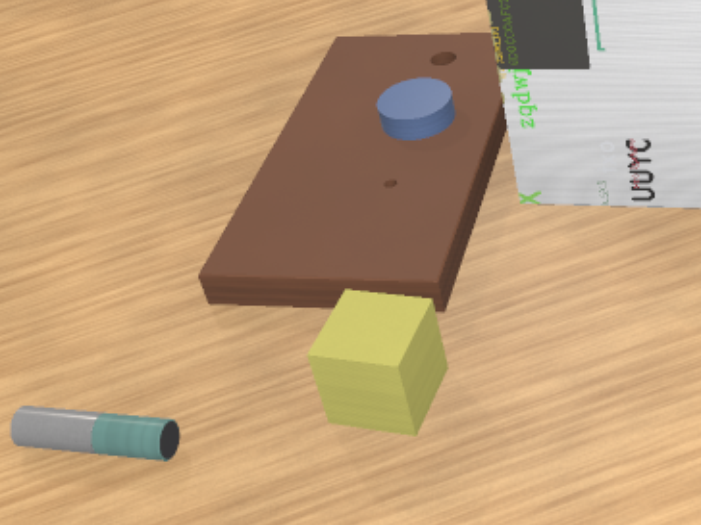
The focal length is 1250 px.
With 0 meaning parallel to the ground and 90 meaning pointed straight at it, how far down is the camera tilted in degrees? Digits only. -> 38
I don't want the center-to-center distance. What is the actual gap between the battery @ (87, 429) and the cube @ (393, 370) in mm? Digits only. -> 38
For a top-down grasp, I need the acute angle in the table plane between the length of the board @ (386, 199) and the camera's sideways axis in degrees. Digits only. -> 73
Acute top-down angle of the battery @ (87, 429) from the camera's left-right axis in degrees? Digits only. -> 19
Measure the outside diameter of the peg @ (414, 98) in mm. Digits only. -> 24
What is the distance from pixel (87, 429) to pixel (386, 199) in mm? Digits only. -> 108
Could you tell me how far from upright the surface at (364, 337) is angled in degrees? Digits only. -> 90
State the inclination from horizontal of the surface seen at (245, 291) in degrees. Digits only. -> 90
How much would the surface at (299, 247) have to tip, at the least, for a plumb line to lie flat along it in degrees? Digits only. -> 90
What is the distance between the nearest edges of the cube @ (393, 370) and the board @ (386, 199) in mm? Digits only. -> 18
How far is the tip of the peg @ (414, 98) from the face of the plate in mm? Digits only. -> 8
